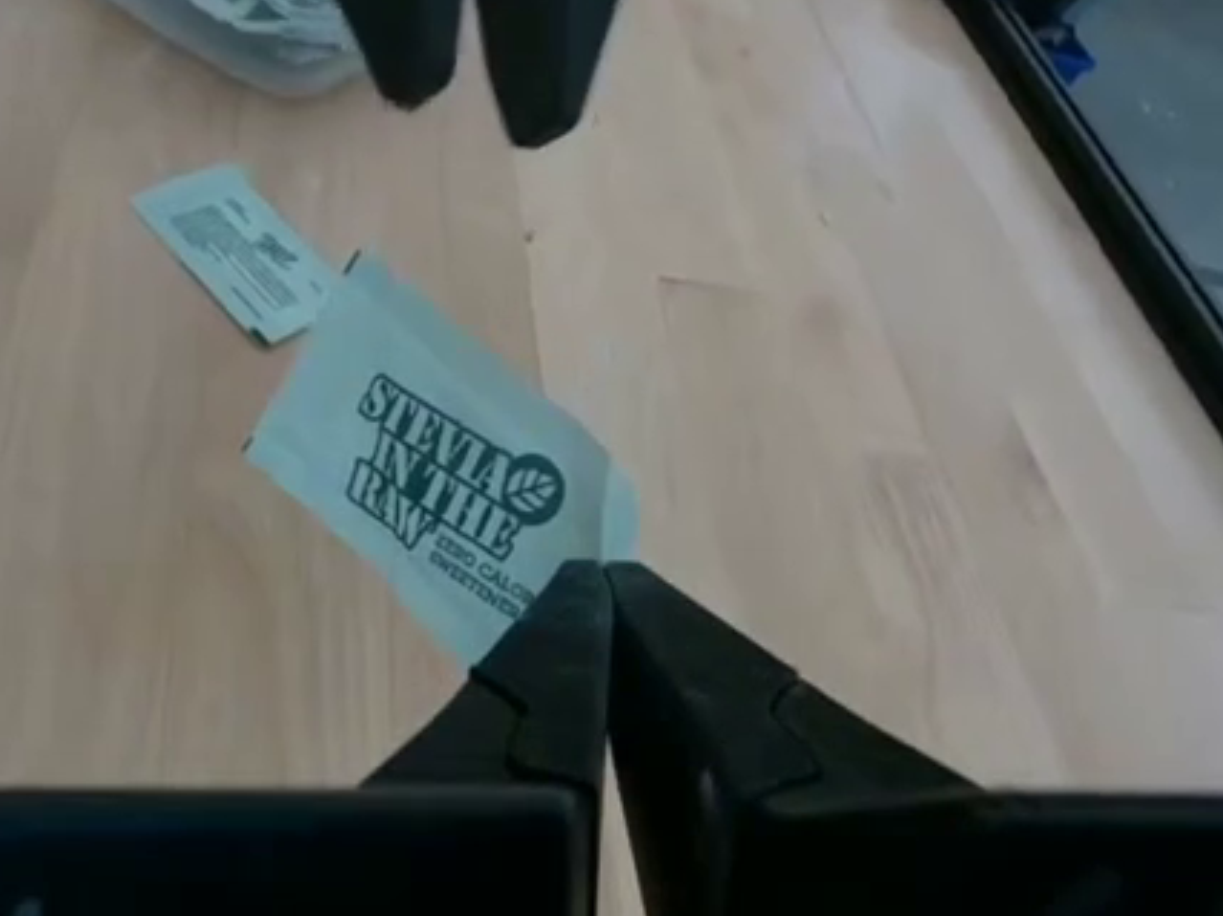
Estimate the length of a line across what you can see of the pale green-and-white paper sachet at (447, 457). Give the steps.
Real size: about 3.4 cm
Edges: (359, 551), (521, 380)
Size in pixels = sqrt((521 - 359)^2 + (551 - 380)^2) = 236 px
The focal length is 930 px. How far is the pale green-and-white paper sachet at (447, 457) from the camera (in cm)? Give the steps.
Distance from the camera = focal length * real size / size in pixels = 930 * 3.4 / 236 = 13.4 cm
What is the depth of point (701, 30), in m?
0.432
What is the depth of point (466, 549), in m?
0.122
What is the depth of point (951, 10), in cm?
55.2
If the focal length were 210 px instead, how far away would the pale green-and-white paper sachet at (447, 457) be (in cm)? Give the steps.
Distance from the camera = focal length * real size / size in pixels = 210 * 3.4 / 236 = 3.0 cm
